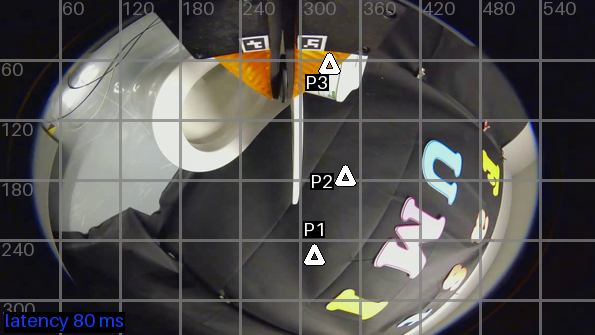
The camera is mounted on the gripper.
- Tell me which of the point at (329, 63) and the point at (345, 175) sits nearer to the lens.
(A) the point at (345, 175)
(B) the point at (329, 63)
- B
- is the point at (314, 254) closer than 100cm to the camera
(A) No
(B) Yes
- B
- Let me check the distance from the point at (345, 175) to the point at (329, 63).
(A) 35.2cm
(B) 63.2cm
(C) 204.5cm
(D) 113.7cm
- B
